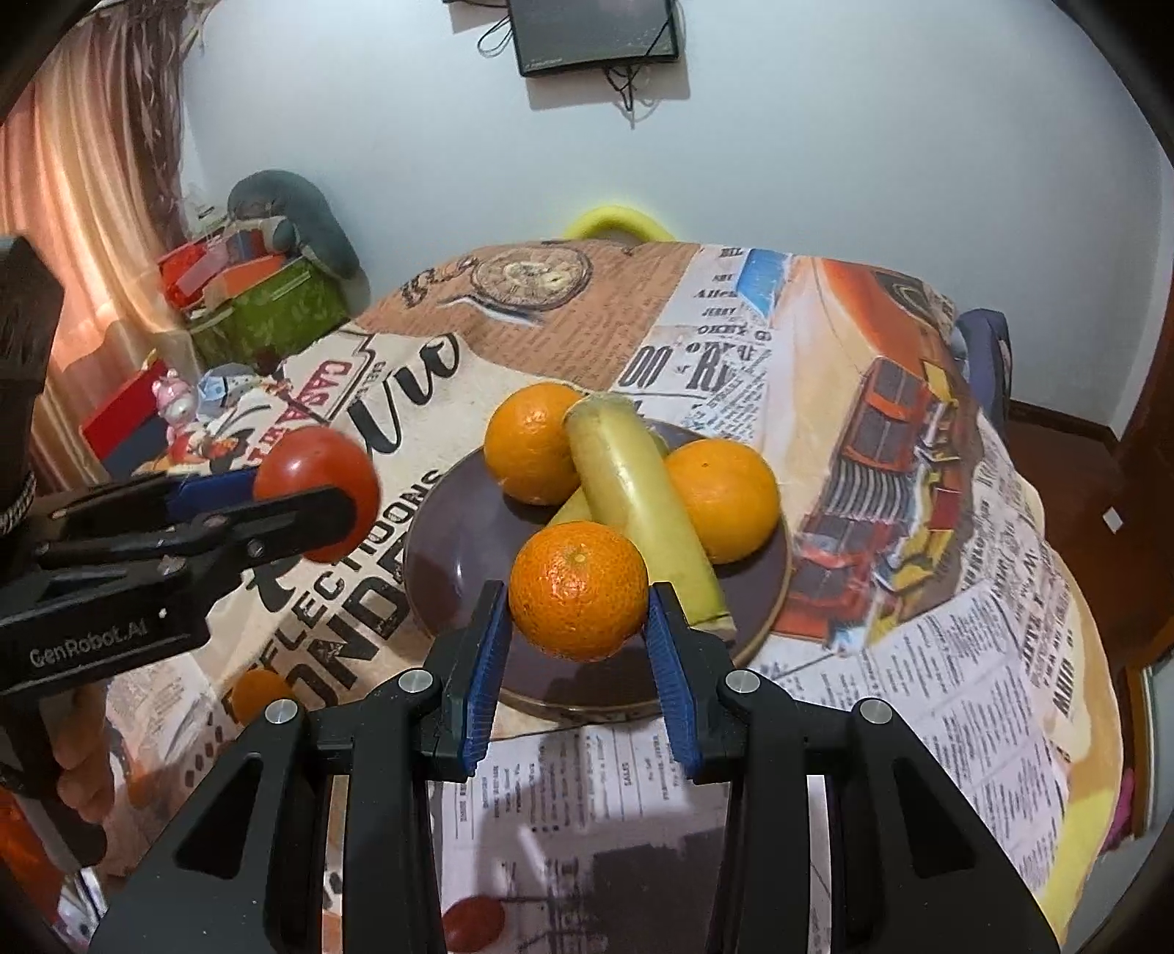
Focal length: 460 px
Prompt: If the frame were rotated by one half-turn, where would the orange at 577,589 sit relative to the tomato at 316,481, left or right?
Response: Left

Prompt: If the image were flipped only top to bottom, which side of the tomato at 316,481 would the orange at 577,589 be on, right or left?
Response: Right

